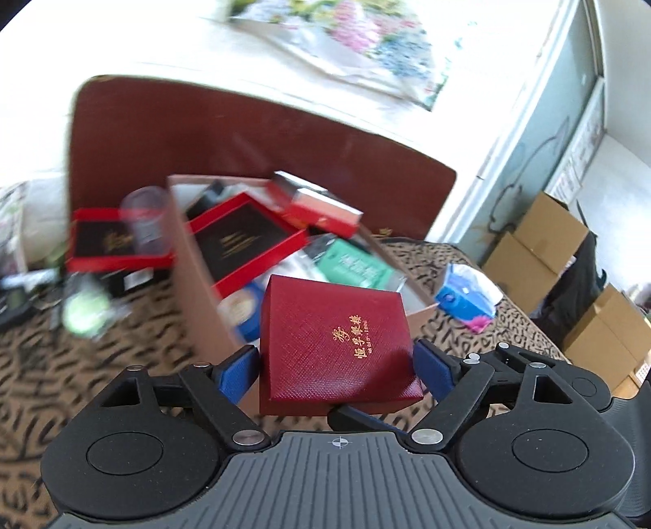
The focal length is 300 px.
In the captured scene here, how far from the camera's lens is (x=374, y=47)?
0.379 meters

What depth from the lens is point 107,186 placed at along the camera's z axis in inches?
12.26

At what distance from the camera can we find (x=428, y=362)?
126 millimetres

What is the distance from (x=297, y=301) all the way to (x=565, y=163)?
6.611 ft

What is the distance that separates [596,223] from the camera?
189.6 cm

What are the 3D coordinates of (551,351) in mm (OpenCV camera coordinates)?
(577, 204, 654)

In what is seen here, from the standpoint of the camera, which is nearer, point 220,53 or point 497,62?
point 220,53

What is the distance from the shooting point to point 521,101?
2.522ft

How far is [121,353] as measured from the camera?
0.840 feet

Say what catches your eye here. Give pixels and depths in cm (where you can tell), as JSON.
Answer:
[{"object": "brown curved board", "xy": [285, 130], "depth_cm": 42.8}, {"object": "open cardboard box", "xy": [195, 293], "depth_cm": 26.6}, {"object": "patterned tablecloth", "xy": [81, 387]}, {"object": "dark red gift box", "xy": [334, 342], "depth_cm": 13.7}, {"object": "blue packet", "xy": [468, 301], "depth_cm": 57.2}, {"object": "clear cup", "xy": [147, 224]}]

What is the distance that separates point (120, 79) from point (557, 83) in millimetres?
1467

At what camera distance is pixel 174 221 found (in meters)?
0.314

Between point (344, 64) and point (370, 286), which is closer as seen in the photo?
point (370, 286)

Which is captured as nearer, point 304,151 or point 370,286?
point 370,286

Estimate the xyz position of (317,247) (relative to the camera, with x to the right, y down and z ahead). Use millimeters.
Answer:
(-24, -34, 358)

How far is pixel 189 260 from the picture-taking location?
0.894 ft

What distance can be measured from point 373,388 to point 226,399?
76 millimetres

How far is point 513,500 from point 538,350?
2.570 feet
